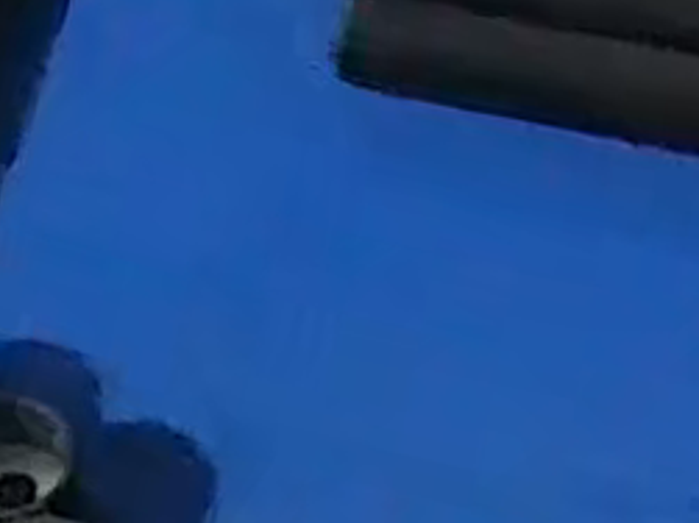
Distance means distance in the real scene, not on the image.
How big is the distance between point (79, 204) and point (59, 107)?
1.19 inches

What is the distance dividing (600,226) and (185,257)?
0.11 m

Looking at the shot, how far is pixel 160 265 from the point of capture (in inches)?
15.36

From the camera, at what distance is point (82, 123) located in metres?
0.40

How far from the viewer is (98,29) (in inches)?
16.43

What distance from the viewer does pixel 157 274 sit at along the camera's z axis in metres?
0.39

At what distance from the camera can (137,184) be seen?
40.1 centimetres

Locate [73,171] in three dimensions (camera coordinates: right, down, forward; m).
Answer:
(-0.071, -0.023, 0.397)

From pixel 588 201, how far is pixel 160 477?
146mm

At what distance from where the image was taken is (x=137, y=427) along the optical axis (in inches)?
14.16

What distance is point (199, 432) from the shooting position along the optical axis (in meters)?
0.37

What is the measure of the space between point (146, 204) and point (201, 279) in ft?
0.08

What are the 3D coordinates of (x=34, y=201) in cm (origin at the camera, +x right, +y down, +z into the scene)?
(-7.9, -1.5, 38.8)

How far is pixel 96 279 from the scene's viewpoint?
0.38m

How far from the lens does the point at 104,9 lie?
42.0 centimetres

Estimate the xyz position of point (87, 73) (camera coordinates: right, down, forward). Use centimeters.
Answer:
(-7.0, -5.0, 41.1)
